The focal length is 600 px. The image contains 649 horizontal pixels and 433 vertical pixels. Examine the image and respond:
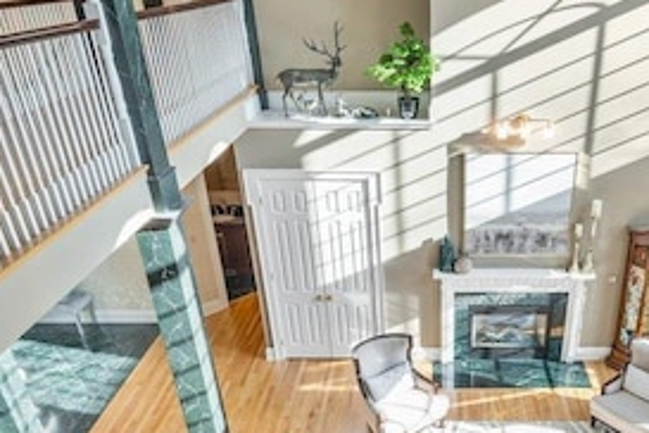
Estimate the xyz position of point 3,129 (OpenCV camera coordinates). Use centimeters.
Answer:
(-136, -35, 305)

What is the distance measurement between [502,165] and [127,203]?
3326mm

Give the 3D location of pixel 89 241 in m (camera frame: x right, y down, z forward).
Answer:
(-1.13, 0.15, 3.31)

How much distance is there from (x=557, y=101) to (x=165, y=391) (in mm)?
4913

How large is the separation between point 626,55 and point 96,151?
4236mm

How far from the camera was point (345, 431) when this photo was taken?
5564mm

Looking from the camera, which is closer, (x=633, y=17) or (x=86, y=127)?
(x=86, y=127)

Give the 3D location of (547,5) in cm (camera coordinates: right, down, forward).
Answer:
(193, -177, 504)

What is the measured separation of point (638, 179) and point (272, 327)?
4.08 metres

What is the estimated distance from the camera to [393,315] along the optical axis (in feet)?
21.0

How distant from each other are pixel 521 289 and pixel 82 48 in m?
4.28

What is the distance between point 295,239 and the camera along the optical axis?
6257 mm

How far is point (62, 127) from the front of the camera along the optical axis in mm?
3189

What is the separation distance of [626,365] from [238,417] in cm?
392

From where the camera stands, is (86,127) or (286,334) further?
(286,334)

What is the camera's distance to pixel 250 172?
609cm

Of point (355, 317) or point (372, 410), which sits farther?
point (355, 317)

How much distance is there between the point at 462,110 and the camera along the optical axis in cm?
546

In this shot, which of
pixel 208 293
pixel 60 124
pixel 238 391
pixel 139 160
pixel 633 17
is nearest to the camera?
pixel 60 124

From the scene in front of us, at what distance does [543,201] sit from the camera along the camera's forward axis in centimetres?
553

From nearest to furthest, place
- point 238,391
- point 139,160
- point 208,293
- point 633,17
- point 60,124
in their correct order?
1. point 60,124
2. point 139,160
3. point 633,17
4. point 238,391
5. point 208,293

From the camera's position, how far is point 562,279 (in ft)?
18.5

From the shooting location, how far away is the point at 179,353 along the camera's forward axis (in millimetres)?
4406
